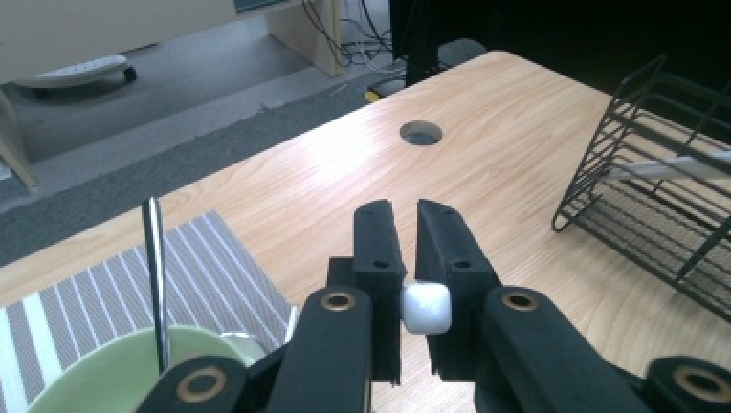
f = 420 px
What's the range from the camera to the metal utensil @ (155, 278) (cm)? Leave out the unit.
23.2
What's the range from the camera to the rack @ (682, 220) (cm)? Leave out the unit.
37.9
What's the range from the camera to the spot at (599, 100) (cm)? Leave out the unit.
53.7
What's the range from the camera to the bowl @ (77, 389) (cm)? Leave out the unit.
21.6
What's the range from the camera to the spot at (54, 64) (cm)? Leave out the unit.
117.1
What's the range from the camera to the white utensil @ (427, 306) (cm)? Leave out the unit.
7.8
